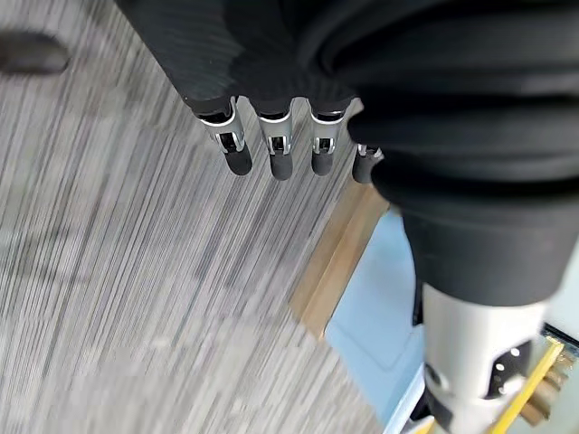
Question: farther from camera: the spot at (257, 49) or the spot at (89, 132)? Answer in a sentence.
Answer: Out of the spot at (257, 49) and the spot at (89, 132), the one further from the camera is the spot at (89, 132).

Question: Please determine whether the spot at (161, 280) is closer to the camera than the spot at (358, 23). Write 1 for yes and 0 for no.
Answer: 0

Question: Need depth of the spot at (270, 388) from the camera. [centimeters] Answer in a sentence.
Answer: From the look of it, the spot at (270, 388) is 100.8 centimetres from the camera.

Question: Estimate depth: the spot at (44, 130). [centimeters] Answer in a sentence.
Answer: From the viewpoint of this photo, the spot at (44, 130) is 43.9 centimetres away.

Question: Give the depth of the spot at (280, 202) relative to the camera. [centimeters] Answer in a sentence.
Answer: In camera coordinates, the spot at (280, 202) has a depth of 71.9 centimetres.

Question: Measure the spot at (257, 49) to the spot at (161, 280), straight line. [centimeters] Answer in a sentence.
Answer: Measured in 3D, the distance from the spot at (257, 49) to the spot at (161, 280) is 65.2 centimetres.

Question: Not the pixel distance, the real one: how far is the spot at (89, 132) from the spot at (44, 130)? [centimeters] Reply in plain English.
Answer: Straight-line distance, the spot at (89, 132) to the spot at (44, 130): 5.8 centimetres.

